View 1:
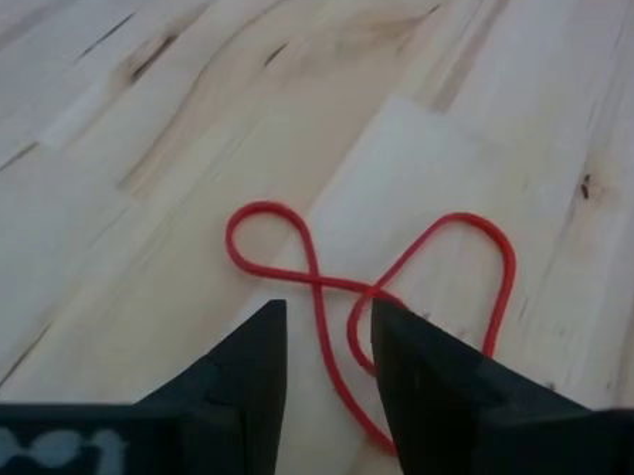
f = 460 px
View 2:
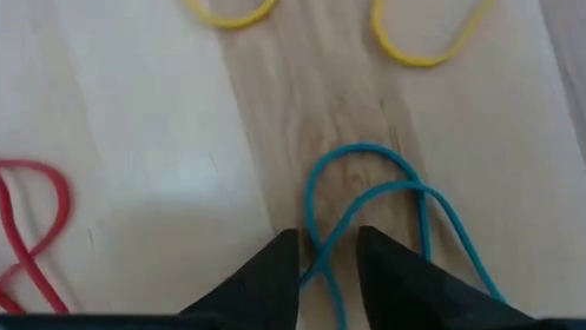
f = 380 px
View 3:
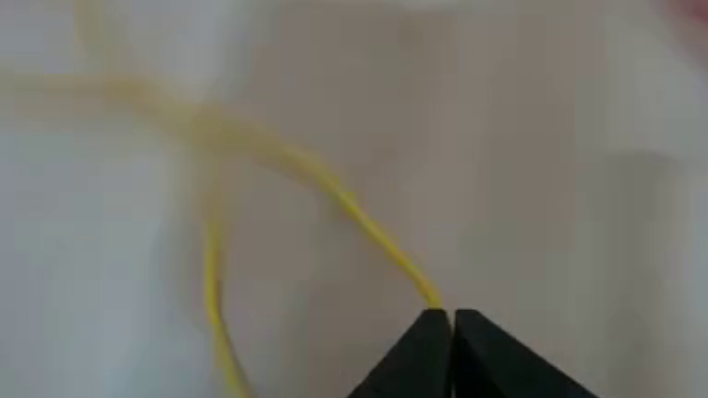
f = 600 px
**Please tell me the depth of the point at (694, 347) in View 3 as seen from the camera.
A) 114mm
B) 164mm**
A

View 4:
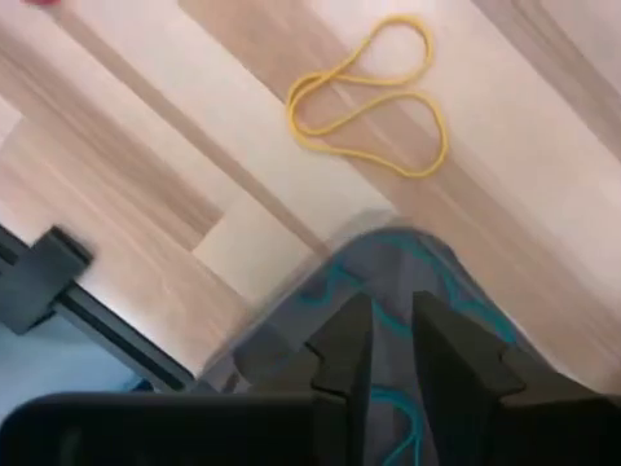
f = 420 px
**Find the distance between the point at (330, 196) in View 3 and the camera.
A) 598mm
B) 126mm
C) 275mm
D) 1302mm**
B

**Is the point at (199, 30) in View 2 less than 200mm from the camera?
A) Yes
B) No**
A

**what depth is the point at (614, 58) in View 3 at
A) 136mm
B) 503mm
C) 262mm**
A

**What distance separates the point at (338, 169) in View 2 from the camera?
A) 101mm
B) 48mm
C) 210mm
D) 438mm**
A

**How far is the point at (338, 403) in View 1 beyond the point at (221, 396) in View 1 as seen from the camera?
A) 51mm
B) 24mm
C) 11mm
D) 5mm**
A

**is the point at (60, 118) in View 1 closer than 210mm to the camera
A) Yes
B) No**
A

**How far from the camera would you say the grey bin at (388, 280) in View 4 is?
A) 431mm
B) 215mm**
B

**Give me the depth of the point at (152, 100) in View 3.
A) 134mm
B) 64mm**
A

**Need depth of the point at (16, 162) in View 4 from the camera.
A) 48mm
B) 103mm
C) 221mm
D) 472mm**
C

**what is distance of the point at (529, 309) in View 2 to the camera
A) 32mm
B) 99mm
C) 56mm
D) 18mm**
B

